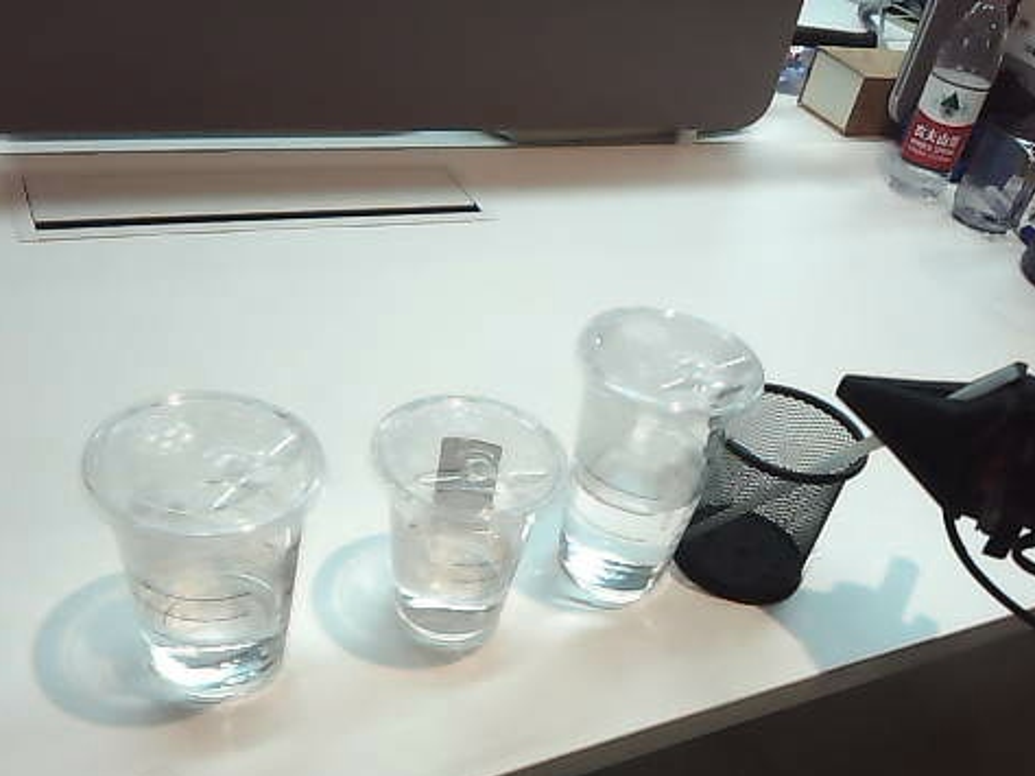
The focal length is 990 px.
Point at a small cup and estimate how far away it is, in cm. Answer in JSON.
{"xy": [204, 479], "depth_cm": 41.2}
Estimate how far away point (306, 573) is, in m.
0.55
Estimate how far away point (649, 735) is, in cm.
51.4
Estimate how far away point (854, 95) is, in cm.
122.9
